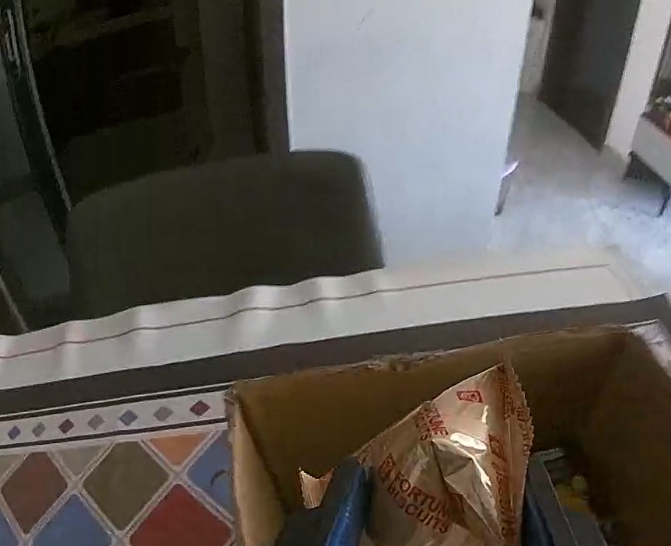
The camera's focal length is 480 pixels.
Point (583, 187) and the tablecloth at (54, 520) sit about 239.0 cm from each other.
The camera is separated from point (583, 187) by 210.8 cm.
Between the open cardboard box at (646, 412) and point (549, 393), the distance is 6.3 cm.
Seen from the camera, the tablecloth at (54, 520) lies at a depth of 32.0 cm.
